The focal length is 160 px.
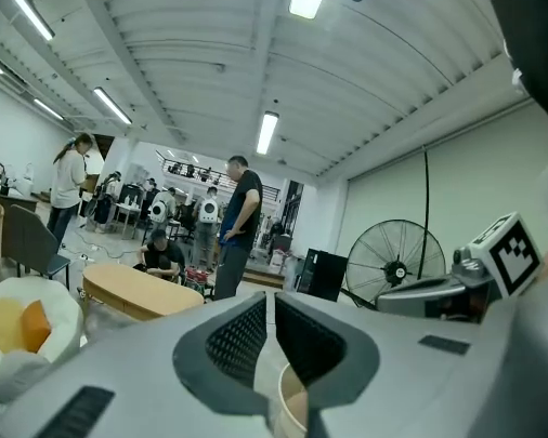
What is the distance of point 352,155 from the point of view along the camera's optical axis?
2810mm

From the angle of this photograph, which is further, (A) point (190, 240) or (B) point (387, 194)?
(A) point (190, 240)

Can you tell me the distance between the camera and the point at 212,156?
3831 millimetres

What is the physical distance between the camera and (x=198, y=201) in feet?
9.55

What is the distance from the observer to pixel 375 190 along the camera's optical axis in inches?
96.43

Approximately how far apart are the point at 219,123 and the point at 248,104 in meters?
0.94

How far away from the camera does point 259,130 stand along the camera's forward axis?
2.79m

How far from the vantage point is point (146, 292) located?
0.97 metres

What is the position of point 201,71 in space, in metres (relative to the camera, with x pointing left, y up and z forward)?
(0.940, 1.941, 1.579)

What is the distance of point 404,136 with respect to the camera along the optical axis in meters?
1.66

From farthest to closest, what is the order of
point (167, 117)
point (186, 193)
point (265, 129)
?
point (186, 193)
point (167, 117)
point (265, 129)

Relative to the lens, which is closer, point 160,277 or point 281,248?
point 160,277

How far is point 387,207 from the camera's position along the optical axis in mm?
2136

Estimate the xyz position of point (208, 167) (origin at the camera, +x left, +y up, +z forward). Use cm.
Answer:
(209.2, 165.8, 484.8)

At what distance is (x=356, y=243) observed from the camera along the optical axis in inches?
47.58

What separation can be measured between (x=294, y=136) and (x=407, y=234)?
2.49 m

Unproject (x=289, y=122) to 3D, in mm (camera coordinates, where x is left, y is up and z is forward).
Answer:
(-265, 1575, 2421)

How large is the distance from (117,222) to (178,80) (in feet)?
12.62

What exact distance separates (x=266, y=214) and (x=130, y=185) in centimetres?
428.8

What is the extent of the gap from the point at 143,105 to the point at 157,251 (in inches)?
115.86

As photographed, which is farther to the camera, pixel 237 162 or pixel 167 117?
pixel 167 117

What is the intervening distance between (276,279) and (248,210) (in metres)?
2.75

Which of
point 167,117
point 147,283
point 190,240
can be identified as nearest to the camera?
point 147,283
